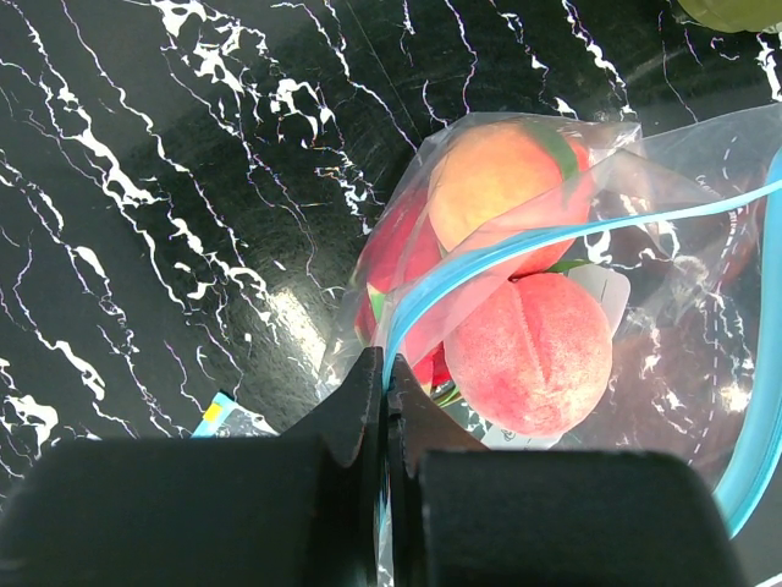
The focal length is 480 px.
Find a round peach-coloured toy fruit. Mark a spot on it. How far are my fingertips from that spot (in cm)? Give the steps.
Where the fingertips would meet: at (386, 360), depth ≈ 14.9 cm
Round peach-coloured toy fruit: at (528, 357), depth ≈ 20.2 cm
Ahead = object depth − fingertip depth = 20.2 − 14.9 = 5.3 cm
Right of the fingertips ≈ 5.9 cm
Down from the fingertips ≈ 0.6 cm
Total distance = √(ahead² + right² + down²) = √(5.3² + 5.9² + 0.6²) = 8.0 cm
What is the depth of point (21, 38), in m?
0.303
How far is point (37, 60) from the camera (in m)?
0.306
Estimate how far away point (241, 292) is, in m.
0.345
